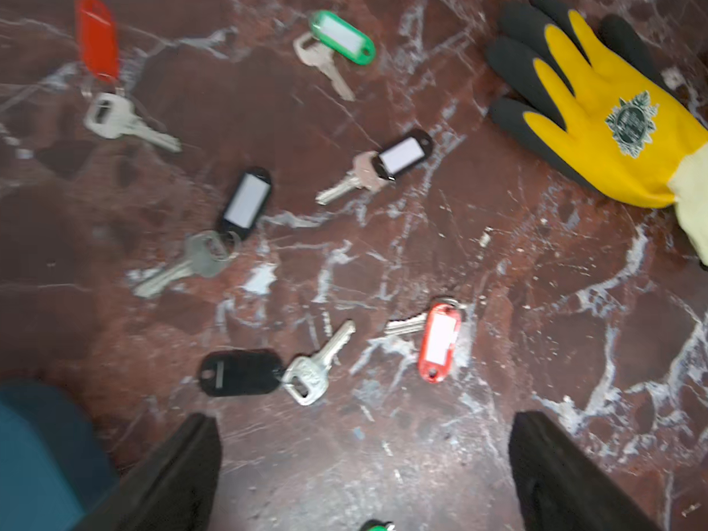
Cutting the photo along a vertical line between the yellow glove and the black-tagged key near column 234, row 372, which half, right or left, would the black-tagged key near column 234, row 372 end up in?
left
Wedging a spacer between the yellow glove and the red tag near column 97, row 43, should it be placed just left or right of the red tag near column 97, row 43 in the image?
right
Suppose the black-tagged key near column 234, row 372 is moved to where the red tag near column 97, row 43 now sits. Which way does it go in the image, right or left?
left
